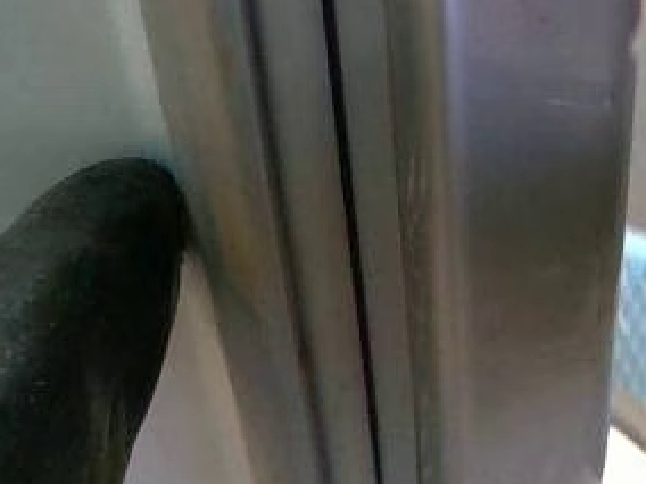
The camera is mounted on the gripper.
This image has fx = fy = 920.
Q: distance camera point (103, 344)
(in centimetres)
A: It's about 7.9 centimetres away.
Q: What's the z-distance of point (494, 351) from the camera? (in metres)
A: Somewhere near 0.092 metres.
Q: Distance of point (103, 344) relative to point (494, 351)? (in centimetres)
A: It's about 3.8 centimetres.
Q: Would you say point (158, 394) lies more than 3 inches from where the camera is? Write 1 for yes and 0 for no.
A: 1
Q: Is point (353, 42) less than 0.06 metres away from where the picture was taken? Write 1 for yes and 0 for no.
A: 0
